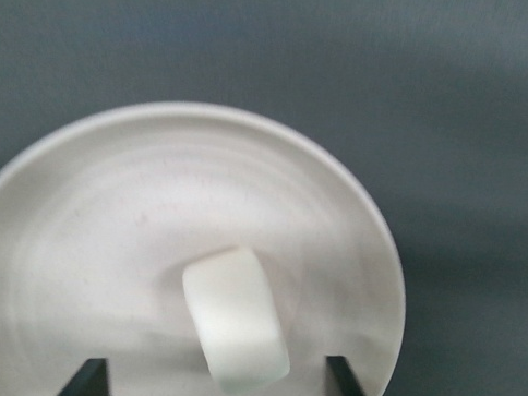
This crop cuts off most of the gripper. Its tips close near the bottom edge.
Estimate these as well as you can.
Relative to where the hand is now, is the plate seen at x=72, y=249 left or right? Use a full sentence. Measured against the claw, the plate seen at x=72, y=249 lies left.
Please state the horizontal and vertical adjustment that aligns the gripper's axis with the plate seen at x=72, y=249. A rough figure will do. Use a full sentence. In the gripper's own frame, pointing the fingers straight at the plate seen at x=72, y=249 calls for a shift of 3 in left and 2 in up.
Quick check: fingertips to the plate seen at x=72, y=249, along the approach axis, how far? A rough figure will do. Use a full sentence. The plate seen at x=72, y=249 lies ahead of the gripper tips, along the gripper axis, by 1 in.
